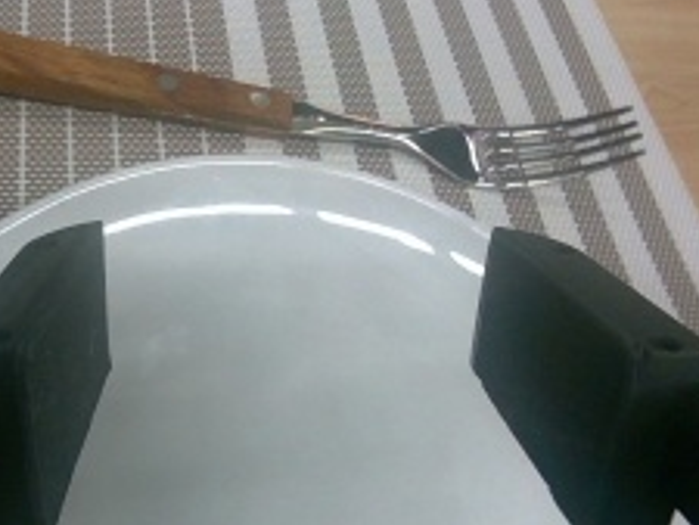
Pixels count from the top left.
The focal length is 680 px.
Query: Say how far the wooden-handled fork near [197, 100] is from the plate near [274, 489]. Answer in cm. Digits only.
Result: 10.5
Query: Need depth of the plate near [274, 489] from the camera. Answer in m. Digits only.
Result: 0.155
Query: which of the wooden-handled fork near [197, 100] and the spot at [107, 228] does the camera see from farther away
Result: wooden-handled fork near [197, 100]
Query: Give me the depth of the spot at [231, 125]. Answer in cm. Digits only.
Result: 19.2
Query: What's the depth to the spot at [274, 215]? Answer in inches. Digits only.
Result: 6.8
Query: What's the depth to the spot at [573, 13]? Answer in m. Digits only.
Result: 0.271
